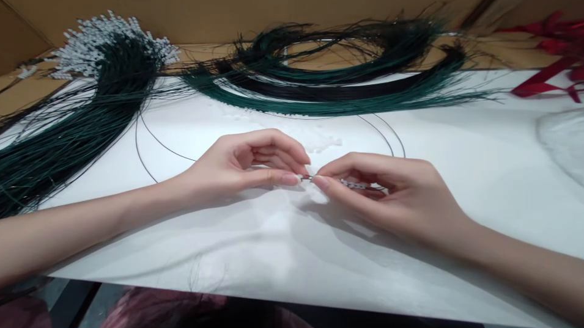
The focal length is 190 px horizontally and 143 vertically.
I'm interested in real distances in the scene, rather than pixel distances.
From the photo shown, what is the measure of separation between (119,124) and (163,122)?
6.1 centimetres

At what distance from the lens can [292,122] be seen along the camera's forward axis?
268 millimetres

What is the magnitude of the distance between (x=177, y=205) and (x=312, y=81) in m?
0.317

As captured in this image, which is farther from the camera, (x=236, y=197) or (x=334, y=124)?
(x=334, y=124)

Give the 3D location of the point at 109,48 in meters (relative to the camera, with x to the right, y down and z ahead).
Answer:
(-0.321, -0.275, 0.276)

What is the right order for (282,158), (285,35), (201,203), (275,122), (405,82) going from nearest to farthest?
(201,203), (282,158), (275,122), (405,82), (285,35)

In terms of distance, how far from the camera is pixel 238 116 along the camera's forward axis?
271 mm

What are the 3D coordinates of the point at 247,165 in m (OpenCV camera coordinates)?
(-0.046, 0.002, 0.194)

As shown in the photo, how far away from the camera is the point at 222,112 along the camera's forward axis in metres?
0.275

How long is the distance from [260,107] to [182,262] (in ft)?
0.872

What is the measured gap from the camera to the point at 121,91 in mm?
241

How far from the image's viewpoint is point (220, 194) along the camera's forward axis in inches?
5.84

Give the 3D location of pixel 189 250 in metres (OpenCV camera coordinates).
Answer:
(-0.090, 0.103, 0.159)

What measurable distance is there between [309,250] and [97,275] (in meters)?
0.185

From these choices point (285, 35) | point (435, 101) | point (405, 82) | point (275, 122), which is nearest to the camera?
point (275, 122)

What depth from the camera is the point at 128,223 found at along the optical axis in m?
0.140

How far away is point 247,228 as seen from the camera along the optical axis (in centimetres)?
17.9

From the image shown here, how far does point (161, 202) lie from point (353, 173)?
6.71 inches

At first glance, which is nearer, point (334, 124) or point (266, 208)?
point (266, 208)

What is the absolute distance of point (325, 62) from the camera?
36.3cm

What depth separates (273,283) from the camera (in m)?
0.155

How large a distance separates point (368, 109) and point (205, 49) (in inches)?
15.21

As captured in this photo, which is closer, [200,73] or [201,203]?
[201,203]
